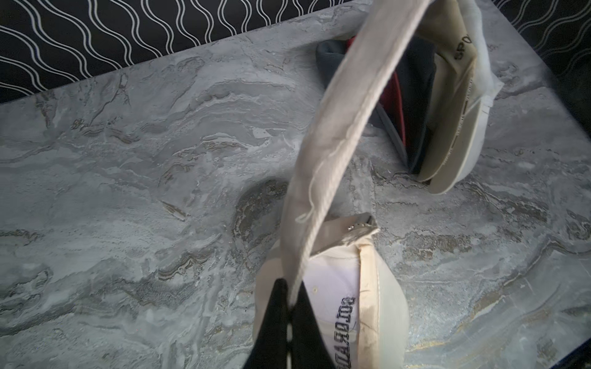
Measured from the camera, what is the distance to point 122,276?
301 millimetres

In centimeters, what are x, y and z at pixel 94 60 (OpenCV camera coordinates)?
(-37.8, -20.5, 39.5)

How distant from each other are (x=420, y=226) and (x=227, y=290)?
1.049 feet

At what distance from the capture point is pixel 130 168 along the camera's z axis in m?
0.345

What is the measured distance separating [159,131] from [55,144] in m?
0.170

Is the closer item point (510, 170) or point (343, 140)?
point (343, 140)

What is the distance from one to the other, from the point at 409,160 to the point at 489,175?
18.7cm

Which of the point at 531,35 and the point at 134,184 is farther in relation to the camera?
the point at 531,35

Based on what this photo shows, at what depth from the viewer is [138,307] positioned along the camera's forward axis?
29.2 centimetres

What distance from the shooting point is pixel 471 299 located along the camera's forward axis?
31.4 centimetres

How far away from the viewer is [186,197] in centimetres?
33.7

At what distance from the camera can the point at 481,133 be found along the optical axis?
0.252m

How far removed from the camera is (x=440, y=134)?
27.3 cm

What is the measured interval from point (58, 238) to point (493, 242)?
2.247ft

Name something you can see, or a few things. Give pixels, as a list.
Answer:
- metal buckle [359,228]

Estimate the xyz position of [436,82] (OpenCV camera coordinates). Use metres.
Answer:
(0.185, -0.110, 0.263)

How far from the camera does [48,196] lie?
0.327 m

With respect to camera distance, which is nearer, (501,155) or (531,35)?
(501,155)
